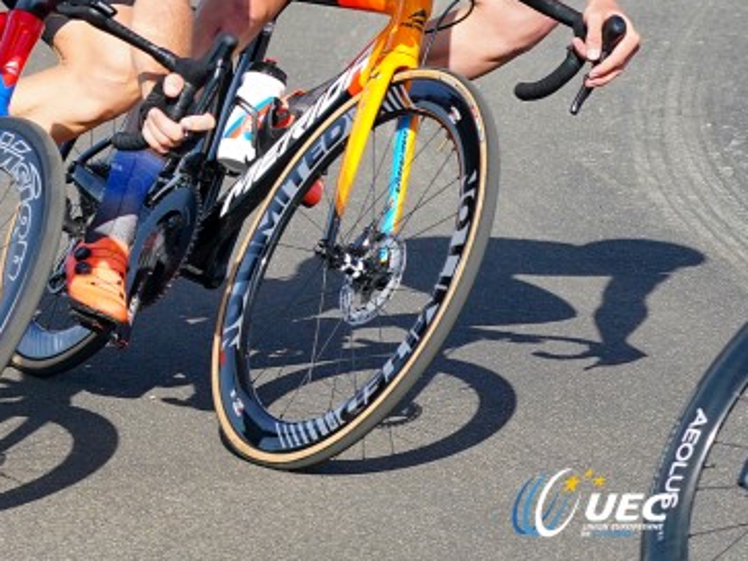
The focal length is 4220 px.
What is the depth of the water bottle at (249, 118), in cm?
1094.5
